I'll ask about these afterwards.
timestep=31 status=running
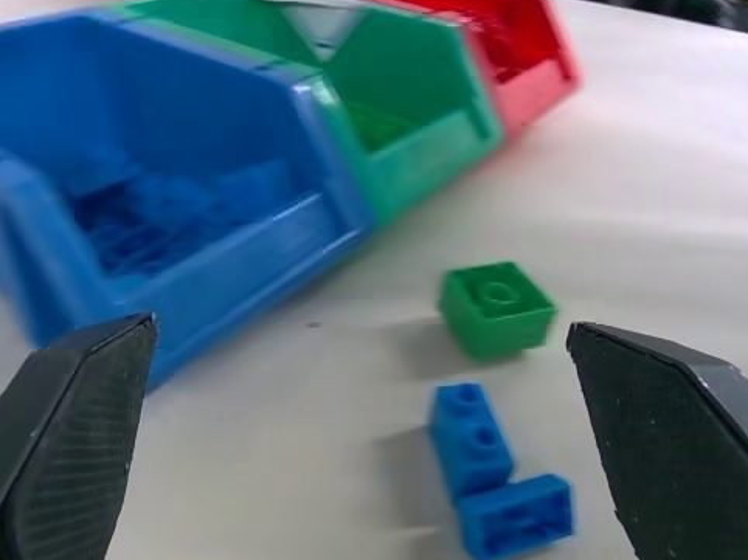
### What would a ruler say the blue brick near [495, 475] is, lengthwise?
34 millimeters

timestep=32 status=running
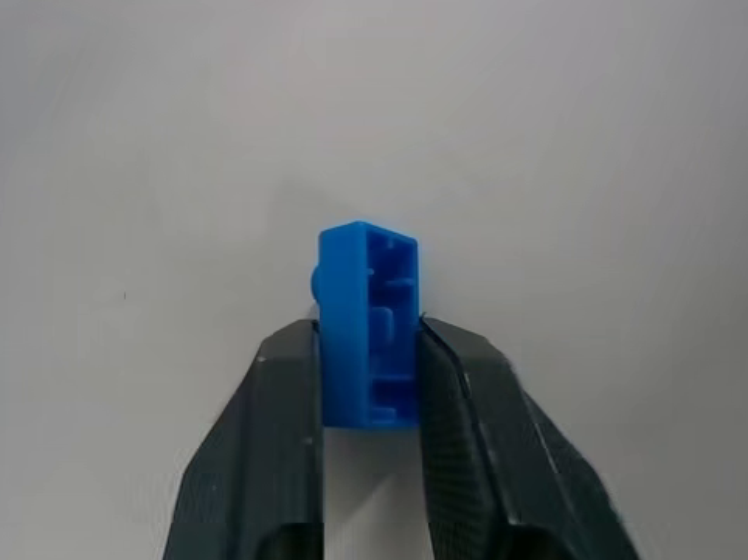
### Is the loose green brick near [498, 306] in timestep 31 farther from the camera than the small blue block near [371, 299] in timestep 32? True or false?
True

